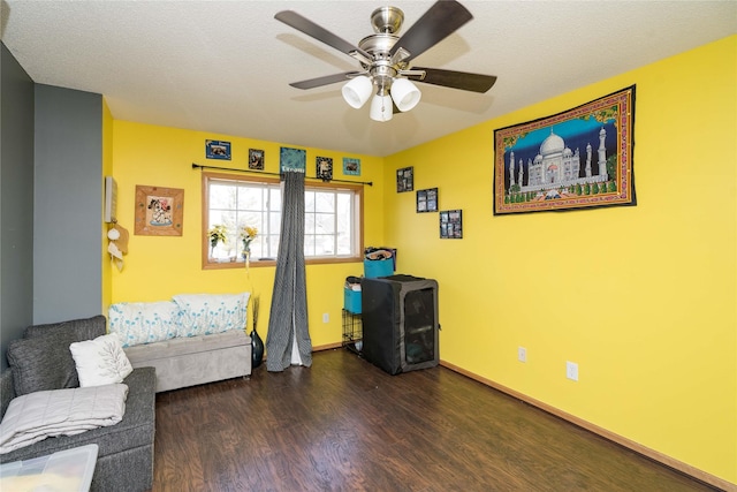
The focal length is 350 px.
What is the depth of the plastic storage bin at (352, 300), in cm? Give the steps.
Opposite edges: (352, 289), (352, 314)
True size ≈ 29.7 cm
Apparent size = 314 - 289 = 25 px
Distance from the camera = focal length × true size / apparent size = 350 × 29.7 / 25 = 415.8 cm
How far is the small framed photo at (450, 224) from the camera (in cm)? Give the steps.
Opposite edges: (450, 209), (450, 239)
True size ≈ 30.8 cm
Apparent size = 239 - 209 = 30 px
Distance from the camera = focal length × true size / apparent size = 350 × 30.8 / 30 = 359.3 cm
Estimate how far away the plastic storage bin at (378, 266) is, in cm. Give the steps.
Opposite edges: (363, 269), (394, 267)
True size ≈ 37.5 cm
Apparent size = √((394 - 363)² + (269 - 267)²) = 31 px
Distance from the camera = focal length × true size / apparent size = 350 × 37.5 / 31 = 423.4 cm
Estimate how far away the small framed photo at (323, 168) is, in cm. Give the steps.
Opposite edges: (324, 156), (324, 181)
True size ≈ 30.1 cm
Apparent size = 181 - 156 = 25 px
Distance from the camera = focal length × true size / apparent size = 350 × 30.1 / 25 = 421.4 cm
